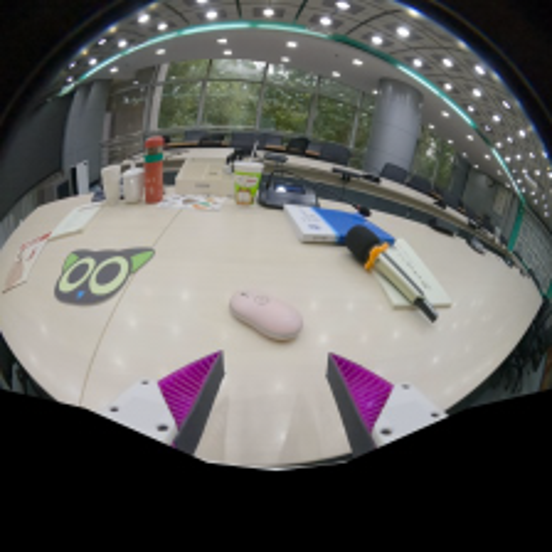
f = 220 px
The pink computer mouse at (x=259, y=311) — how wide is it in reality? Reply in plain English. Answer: I'd put it at 0.049 metres.
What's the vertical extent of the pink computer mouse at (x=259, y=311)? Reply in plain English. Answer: It's 0.029 metres tall.
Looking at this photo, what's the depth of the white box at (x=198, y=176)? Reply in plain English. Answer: Somewhere near 0.677 metres.
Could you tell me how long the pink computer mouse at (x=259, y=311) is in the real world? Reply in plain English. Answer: around 0.100 metres
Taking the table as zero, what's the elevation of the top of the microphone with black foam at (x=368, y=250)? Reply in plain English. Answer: It reaches 0.066 metres.
